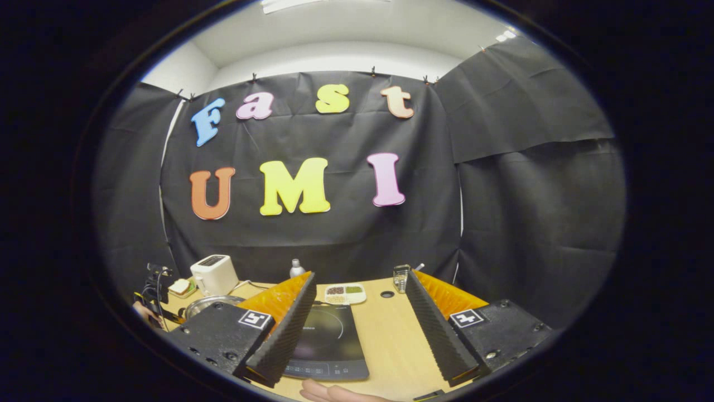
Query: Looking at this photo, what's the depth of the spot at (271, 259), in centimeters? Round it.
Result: ~82 centimeters
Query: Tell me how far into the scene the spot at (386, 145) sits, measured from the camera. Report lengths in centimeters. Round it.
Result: ~93 centimeters
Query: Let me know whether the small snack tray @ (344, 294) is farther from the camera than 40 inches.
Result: no
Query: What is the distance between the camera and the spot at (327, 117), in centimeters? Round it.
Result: ~91 centimeters
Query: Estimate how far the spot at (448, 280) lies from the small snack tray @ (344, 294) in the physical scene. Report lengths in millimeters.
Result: ~687 millimeters
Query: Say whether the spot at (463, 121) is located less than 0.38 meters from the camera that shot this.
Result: no
